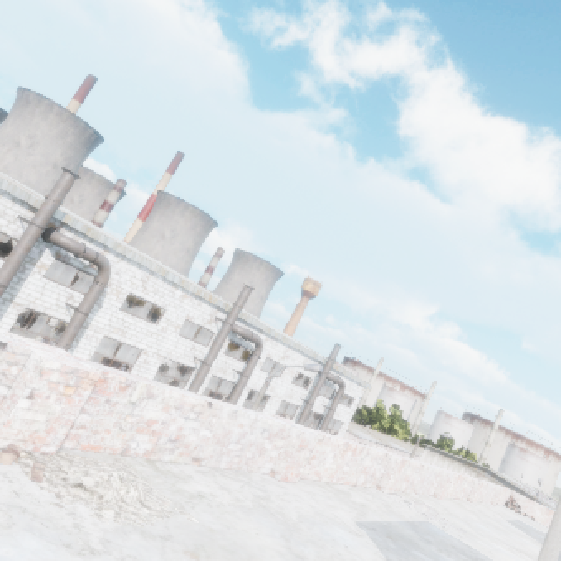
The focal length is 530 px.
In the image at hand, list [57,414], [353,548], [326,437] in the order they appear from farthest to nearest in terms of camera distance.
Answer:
[326,437], [353,548], [57,414]

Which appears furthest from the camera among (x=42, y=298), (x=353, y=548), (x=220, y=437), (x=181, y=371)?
(x=181, y=371)

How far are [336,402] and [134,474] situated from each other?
1702 inches

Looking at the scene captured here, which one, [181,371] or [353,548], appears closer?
[353,548]

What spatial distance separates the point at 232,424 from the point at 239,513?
1.56m

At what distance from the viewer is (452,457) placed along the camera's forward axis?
6251 cm

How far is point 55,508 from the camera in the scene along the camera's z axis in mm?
4169

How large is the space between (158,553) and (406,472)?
10.1 metres

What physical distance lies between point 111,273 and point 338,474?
69.0 feet

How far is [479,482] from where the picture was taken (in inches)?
735

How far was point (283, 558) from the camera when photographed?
16.9ft

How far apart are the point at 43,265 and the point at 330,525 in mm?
22197

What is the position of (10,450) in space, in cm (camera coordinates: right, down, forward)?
(-209, 136, 462)

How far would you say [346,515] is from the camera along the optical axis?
8.01 meters

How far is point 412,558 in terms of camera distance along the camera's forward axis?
726cm

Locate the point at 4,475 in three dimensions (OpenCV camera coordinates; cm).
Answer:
(-201, 147, 435)

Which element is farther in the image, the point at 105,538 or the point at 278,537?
the point at 278,537

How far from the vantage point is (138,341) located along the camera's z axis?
102 feet

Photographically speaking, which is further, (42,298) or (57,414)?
(42,298)

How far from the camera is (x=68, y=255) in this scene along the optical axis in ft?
87.1

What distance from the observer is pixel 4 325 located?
1001 inches

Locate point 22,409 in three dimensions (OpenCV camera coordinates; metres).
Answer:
(-2.10, 1.09, 4.84)

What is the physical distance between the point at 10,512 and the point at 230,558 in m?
1.77
